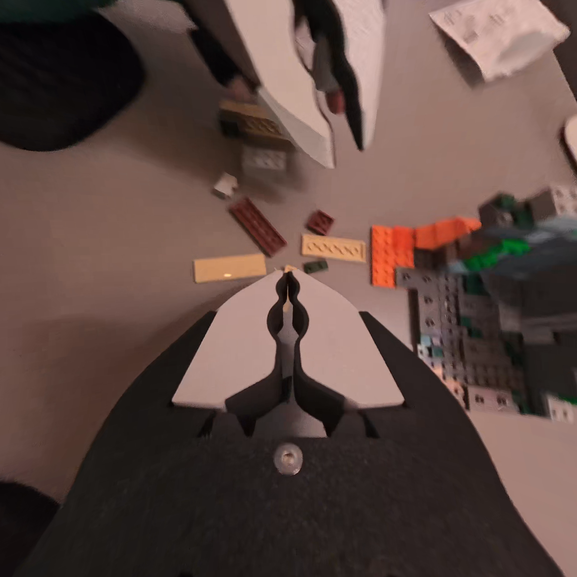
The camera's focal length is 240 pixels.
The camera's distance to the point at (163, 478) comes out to 47 mm.
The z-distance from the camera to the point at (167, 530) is 40 mm.
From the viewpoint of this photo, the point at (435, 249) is 185 mm away.
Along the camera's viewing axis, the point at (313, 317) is 93 mm out.
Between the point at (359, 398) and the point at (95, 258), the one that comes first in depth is the point at (359, 398).
